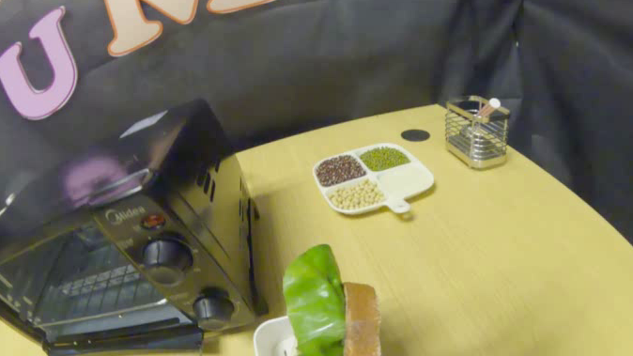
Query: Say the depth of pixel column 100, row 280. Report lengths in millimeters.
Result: 304 millimeters
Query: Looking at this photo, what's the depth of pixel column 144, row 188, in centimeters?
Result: 17 centimeters
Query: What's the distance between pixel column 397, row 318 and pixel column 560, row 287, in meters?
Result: 0.18 meters
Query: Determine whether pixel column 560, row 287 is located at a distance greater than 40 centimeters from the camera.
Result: no
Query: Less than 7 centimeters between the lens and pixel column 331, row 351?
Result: no
